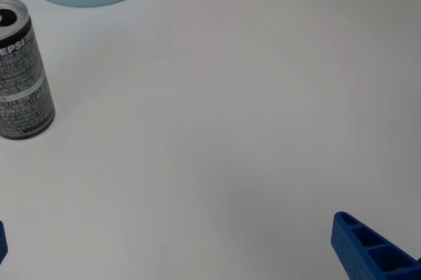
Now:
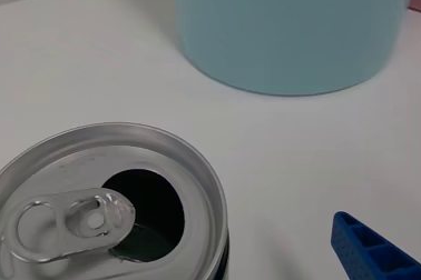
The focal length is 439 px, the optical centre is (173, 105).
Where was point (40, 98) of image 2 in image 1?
out of view
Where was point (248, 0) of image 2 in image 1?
out of view
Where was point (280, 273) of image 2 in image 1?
[79, 76]
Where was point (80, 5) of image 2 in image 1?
out of view
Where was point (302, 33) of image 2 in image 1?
out of view
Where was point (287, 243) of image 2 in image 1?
[84, 66]
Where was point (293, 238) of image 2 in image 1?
[87, 64]
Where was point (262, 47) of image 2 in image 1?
out of view
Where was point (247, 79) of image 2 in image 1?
out of view
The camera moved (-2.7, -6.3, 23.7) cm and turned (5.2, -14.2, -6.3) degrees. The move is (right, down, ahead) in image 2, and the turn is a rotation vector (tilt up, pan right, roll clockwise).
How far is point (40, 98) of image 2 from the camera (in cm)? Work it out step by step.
Same point in image 1: out of view, so can't triangulate
Depth ≈ 28.5 cm
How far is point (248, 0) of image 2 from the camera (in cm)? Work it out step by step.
Same point in image 1: out of view, so can't triangulate
Depth ≈ 22.9 cm
